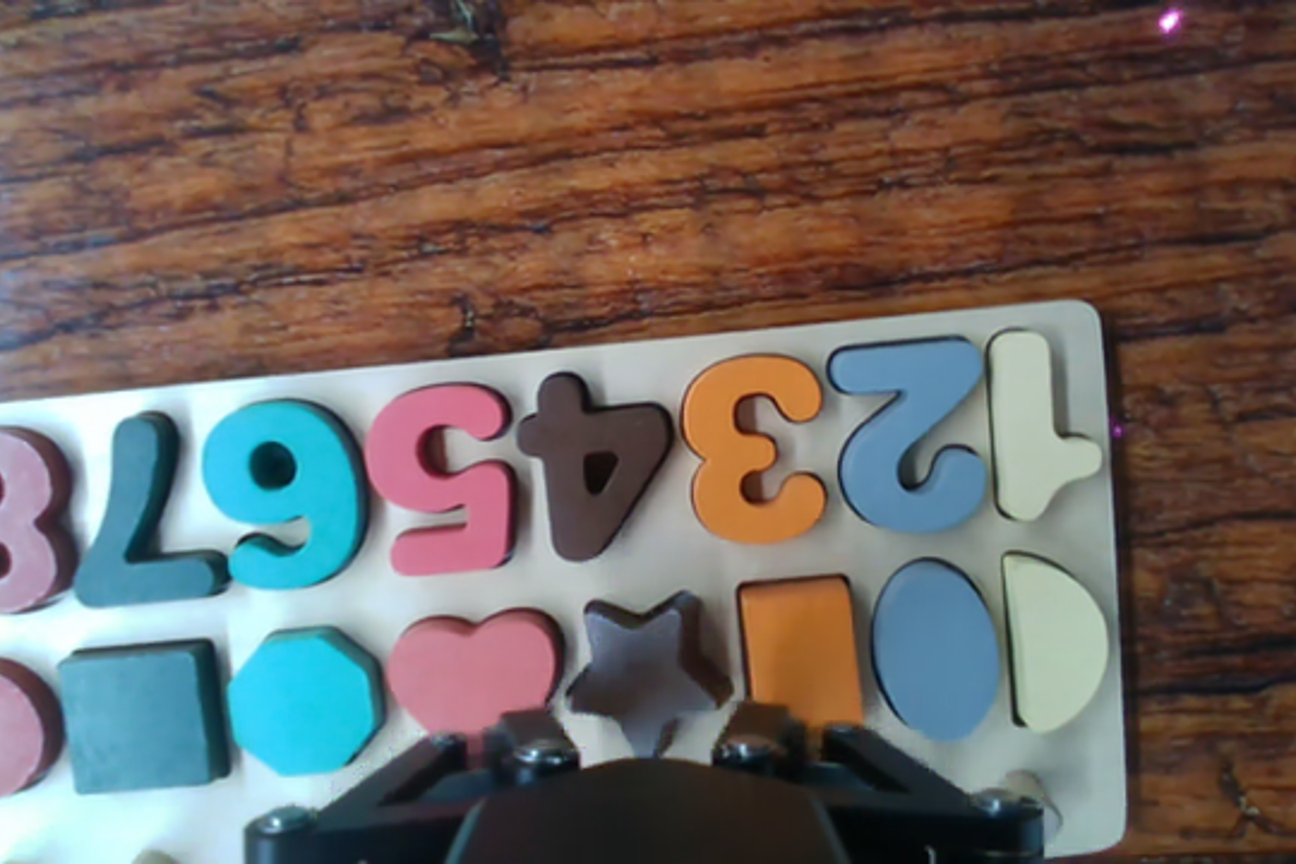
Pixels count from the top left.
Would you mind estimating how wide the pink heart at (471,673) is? Roughly 2.7 centimetres
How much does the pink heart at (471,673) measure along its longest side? Roughly 4.2 centimetres
